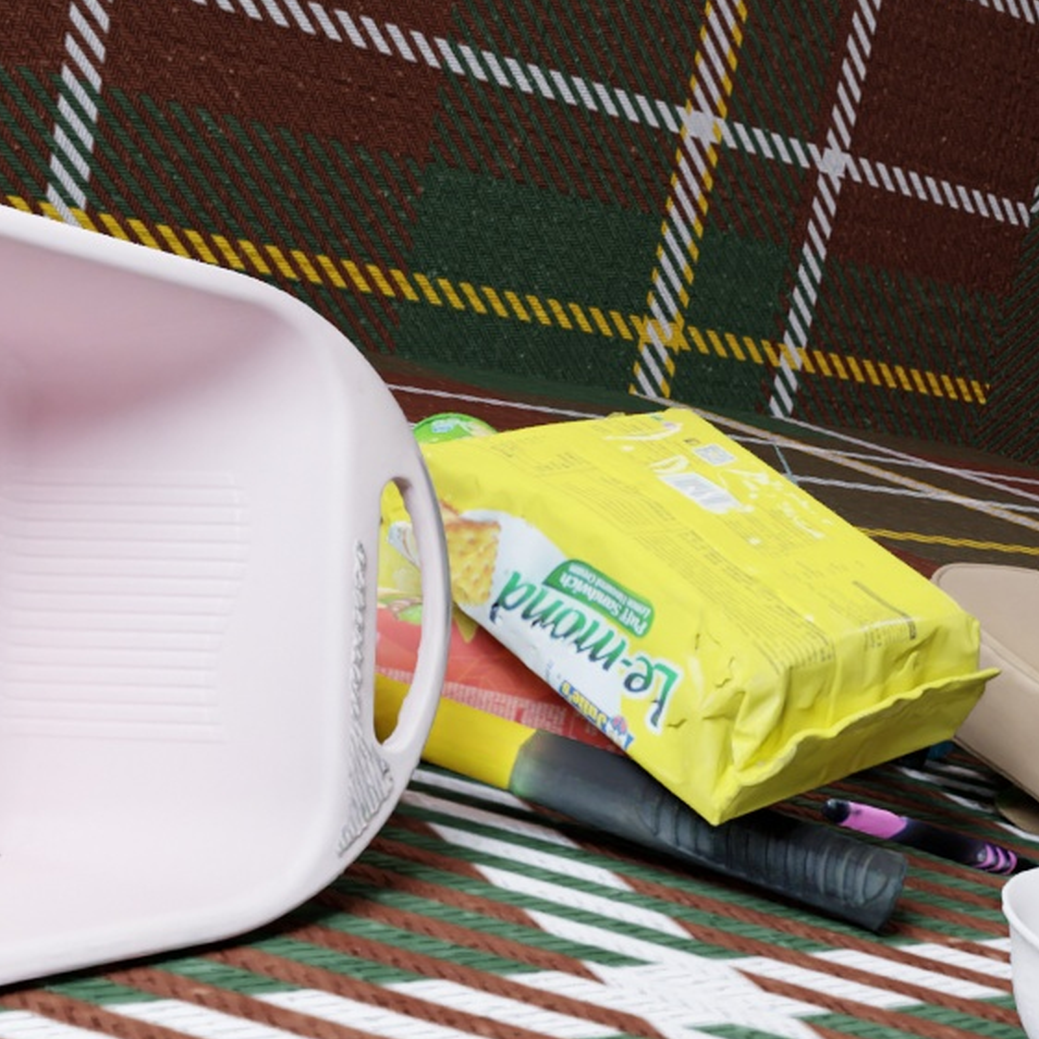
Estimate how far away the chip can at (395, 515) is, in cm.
87.5
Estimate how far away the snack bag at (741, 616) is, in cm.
70.1
